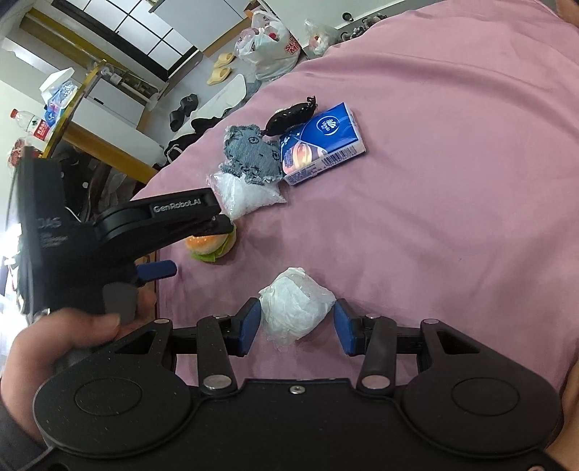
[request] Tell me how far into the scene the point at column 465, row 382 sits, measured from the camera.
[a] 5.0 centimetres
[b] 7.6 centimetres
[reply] a
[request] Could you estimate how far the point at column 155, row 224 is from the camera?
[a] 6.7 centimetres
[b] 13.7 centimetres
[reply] b
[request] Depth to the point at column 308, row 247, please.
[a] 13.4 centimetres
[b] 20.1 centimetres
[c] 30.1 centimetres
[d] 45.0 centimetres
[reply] b
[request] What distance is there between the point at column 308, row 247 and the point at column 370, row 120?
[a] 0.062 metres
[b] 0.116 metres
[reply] b
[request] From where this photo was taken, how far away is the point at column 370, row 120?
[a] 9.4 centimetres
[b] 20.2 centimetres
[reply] b
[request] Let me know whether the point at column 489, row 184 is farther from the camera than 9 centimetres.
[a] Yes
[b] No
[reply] a
